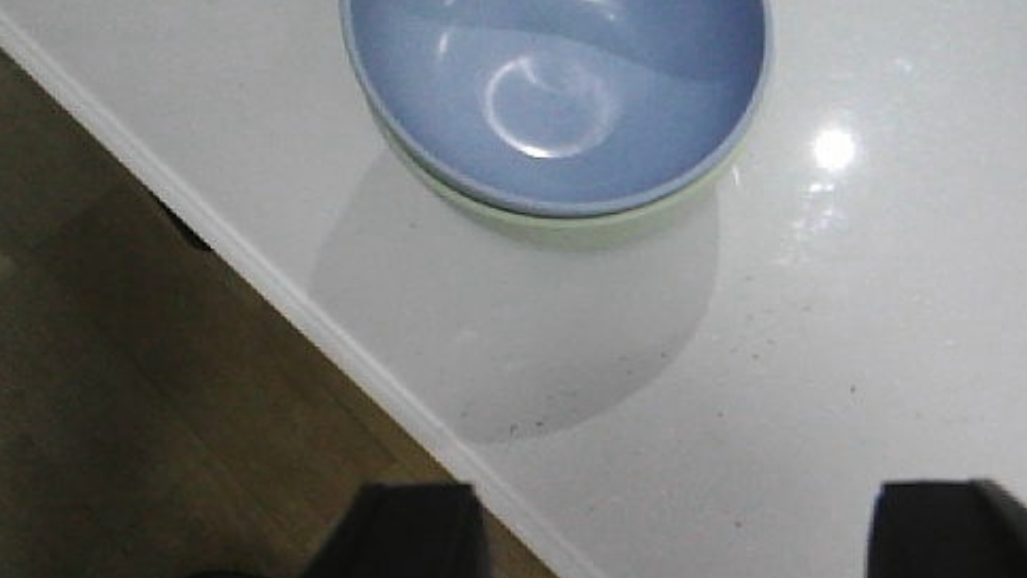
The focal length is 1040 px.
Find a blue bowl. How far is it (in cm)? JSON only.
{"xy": [556, 5], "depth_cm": 38.6}
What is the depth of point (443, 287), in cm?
36.3
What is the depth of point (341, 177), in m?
0.38
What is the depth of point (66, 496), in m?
1.02
